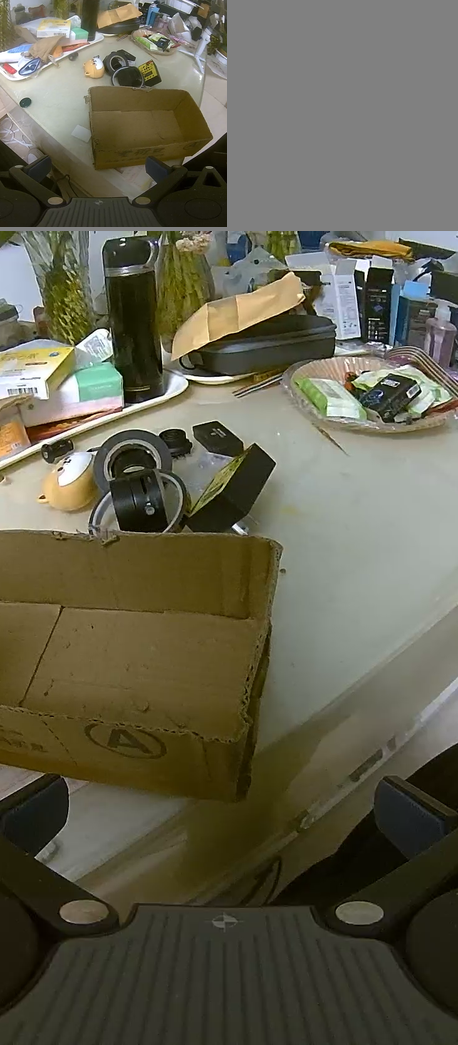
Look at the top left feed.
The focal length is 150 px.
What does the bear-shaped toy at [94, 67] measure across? 5.6cm.
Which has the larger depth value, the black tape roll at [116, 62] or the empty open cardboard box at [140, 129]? The black tape roll.
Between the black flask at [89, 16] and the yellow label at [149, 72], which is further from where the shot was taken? The black flask.
